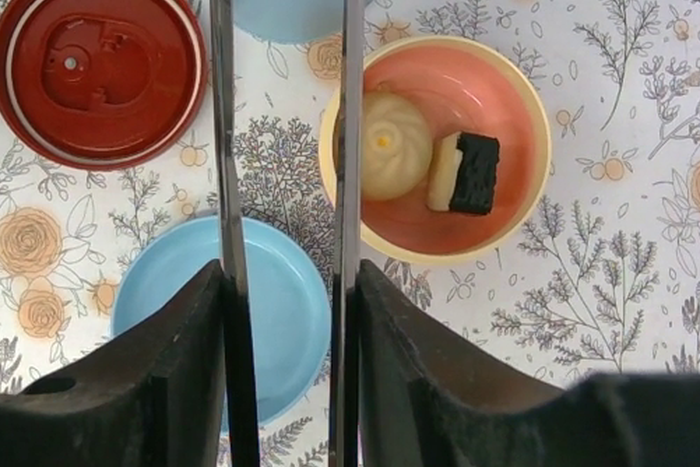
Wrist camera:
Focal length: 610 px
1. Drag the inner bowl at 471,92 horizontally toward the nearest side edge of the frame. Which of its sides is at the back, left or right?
Left.
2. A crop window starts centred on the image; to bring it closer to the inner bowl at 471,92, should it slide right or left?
Right.
